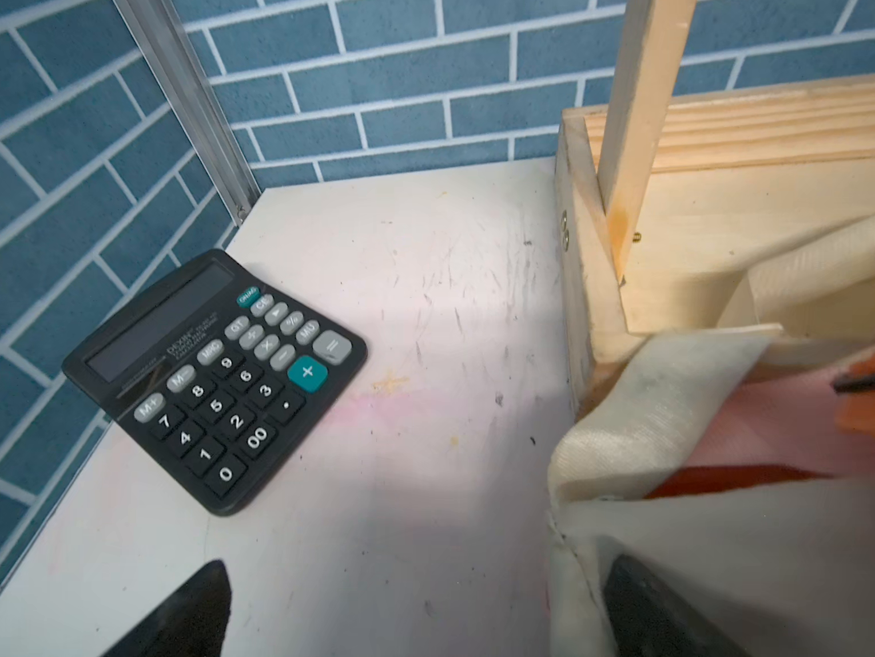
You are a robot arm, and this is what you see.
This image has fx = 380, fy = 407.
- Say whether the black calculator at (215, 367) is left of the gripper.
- Yes
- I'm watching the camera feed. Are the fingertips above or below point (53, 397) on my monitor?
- Below
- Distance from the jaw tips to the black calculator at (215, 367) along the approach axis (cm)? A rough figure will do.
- 13 cm
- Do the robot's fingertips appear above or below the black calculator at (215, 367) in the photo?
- Below
